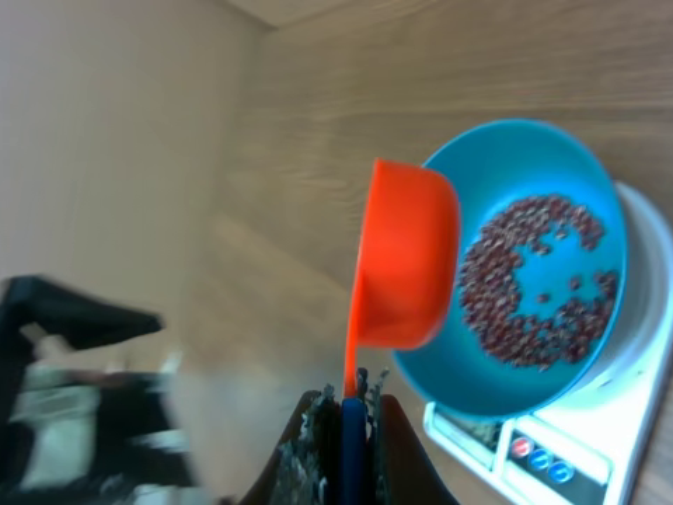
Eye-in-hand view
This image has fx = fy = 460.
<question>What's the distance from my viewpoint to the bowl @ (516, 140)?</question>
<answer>26.1 centimeters or so.</answer>
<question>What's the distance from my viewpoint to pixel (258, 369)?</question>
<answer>67.7 centimeters or so.</answer>
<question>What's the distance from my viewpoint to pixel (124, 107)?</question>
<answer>83.7 centimeters or so.</answer>
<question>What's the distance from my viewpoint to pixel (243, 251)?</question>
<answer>81.3 centimeters or so.</answer>
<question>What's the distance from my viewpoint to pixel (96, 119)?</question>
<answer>82.4 centimeters or so.</answer>
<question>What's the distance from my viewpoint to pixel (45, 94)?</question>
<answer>77.7 centimeters or so.</answer>
